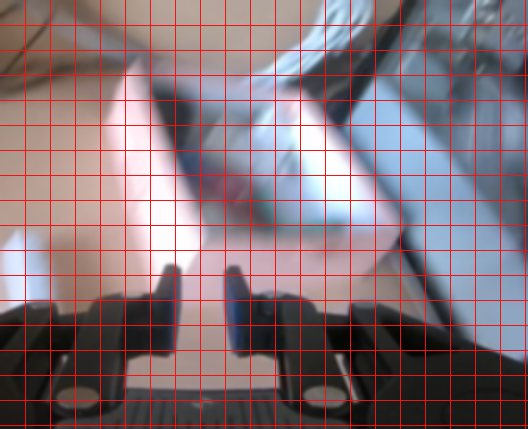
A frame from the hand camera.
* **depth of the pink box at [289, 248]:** 27.6 cm.
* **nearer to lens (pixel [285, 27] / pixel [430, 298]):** Pixel [430, 298].
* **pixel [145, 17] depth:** 38.6 cm.
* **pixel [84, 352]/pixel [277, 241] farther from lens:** Pixel [277, 241].
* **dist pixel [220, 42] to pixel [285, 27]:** 8.0 cm.
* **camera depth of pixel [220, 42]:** 44.2 cm.
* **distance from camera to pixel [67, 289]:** 24.3 cm.
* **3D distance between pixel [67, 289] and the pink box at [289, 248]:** 14.7 cm.
